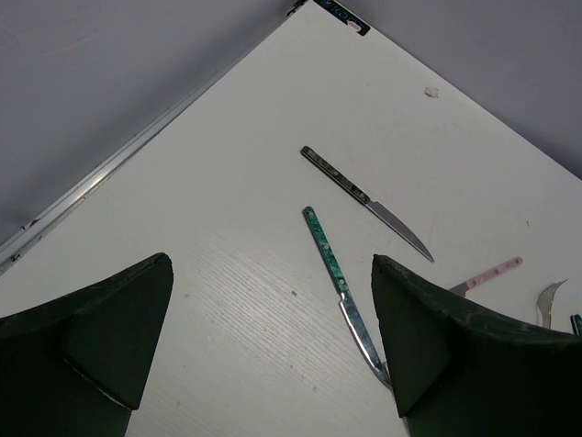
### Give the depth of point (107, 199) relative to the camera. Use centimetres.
40.4 cm

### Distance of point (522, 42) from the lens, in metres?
0.554 m

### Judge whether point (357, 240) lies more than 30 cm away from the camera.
Yes

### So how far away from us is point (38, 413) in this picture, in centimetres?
7.1 cm

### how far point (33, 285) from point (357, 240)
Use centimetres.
36.7 cm

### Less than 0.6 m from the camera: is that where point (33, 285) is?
Yes

